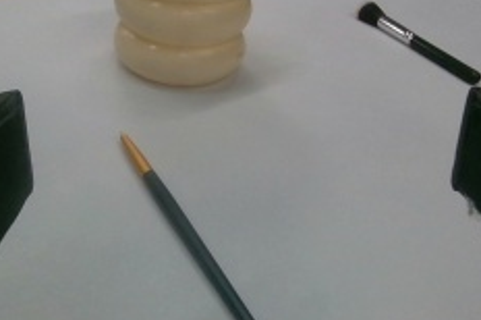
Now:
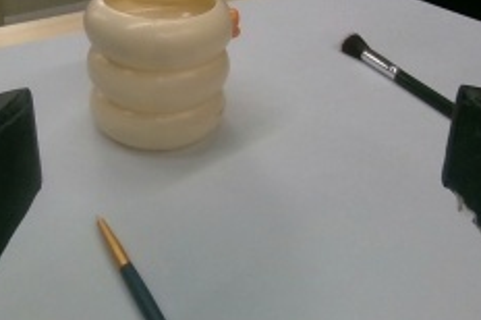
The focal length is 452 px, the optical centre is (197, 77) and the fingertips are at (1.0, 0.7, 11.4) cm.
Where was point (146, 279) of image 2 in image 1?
[167, 184]
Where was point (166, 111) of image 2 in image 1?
[190, 45]
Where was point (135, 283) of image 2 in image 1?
[157, 185]
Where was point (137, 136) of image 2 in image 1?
[160, 69]
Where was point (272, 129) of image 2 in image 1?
[289, 77]
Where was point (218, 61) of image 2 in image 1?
[242, 1]
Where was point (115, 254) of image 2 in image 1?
[137, 162]
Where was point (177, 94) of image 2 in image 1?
[201, 28]
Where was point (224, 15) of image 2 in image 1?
out of view
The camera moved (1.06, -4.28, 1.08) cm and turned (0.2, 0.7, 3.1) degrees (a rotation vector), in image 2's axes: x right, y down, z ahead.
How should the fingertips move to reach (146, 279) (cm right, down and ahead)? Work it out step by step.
In image 1: (167, 184)
Lens distortion: small
Without the rotation = (167, 184) rotated by (-0.2, -0.7, -3.1) degrees = (167, 187)
Parallax in y = 187 - 279 = -92 px
Pixels from centre = 187 - 77 = 110 px
Depth = (focal length * move down - pixels from centre * move ahead) / parallax = (452 * (-4.28) - 110 * 1.08) / (-92) = (-1934.56 - 118.8) / (-92) = -2053.36 / (-92) = 22.3 cm
Right of the camera = (x - centre x) * depth / focal length = (146 - 197) * 22.3 / 452 = -2.5 cm
Down from the camera = (y - centre y) * depth / focal length = (279 - 77) * 22.3 / 452 = 10.0 cm
Offset = (right, down, depth) - fingertips = (-2.5, 10.0, 22.3) - (1.0, 0.7, 11.4) = (-3.5, 9.3, 10.9) cm
Would closing now pinch that exact spot? no
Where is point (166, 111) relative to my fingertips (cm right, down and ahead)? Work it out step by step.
In image 1: (190, 45)
Lens distortion: small
Without the rotation = (190, 45) rotated by (-0.2, -0.7, -3.1) degrees = (183, 47)
Parallax in y = 47 - 111 = -64 px
Pixels from centre = 47 - 77 = -30 px
Depth = (focal length * move down - pixels from centre * move ahead) / parallax = (452 * (-4.28) - (-30) * 1.08) / (-64) = (-1934.56 - (-32.4)) / (-64) = -1902.16 / (-64) = 29.7 cm
Right of the camera = (x - centre x) * depth / focal length = (166 - 197) * 29.7 / 452 = -2.0 cm
Down from the camera = (y - centre y) * depth / focal length = (111 - 77) * 29.7 / 452 = 2.2 cm
Offset = (right, down, depth) - fingertips = (-2.0, 2.2, 29.7) - (1.0, 0.7, 11.4) = (-3.0, 1.5, 18.3) cm
Would closing now pinch that exact spot? no
